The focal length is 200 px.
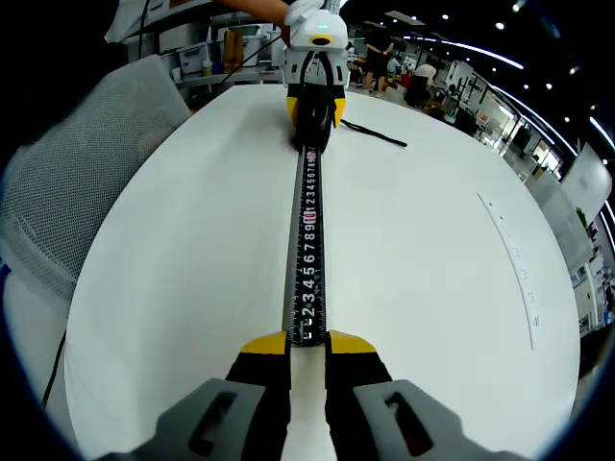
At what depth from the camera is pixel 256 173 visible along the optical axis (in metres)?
0.224

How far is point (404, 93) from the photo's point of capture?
140.13 inches

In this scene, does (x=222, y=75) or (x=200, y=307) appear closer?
(x=200, y=307)

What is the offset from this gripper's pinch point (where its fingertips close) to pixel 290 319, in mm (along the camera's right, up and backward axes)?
(-17, 6, -2)

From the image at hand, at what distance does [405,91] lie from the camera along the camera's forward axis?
11.516 feet

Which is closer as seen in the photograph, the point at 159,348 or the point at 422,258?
the point at 159,348

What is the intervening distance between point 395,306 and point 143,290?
0.218 metres

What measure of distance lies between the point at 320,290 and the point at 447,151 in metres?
0.454

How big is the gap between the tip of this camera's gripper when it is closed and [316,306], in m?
0.016

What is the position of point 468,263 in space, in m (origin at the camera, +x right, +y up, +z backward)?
(0.189, -0.033, -0.186)

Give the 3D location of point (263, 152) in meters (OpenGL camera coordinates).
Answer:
(-0.061, 0.113, -0.251)

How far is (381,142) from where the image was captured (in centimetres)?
31.4

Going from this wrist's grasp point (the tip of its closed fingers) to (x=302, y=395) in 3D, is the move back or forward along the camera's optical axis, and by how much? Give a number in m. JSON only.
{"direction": "back", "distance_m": 0.019}

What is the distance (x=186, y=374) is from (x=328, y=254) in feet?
0.497

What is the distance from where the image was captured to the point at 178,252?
15.5 centimetres

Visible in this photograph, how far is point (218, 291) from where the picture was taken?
142 mm

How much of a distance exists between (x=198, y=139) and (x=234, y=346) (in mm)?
301

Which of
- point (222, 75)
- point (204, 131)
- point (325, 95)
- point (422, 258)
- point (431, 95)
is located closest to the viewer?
point (422, 258)

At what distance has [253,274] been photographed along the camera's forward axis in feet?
0.508

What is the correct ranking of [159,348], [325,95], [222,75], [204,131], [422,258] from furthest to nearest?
[222,75] → [204,131] → [325,95] → [422,258] → [159,348]

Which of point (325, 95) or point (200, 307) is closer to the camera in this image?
point (200, 307)

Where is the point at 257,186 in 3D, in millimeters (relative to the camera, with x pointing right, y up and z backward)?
(-57, 54, -211)

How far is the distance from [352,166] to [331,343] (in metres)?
0.222

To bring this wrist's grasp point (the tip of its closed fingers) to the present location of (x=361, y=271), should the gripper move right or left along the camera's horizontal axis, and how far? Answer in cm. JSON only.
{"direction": "right", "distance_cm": 4.1}

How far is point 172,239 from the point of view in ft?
0.529

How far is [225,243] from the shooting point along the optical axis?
16.7cm

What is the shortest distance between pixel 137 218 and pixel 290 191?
0.595ft
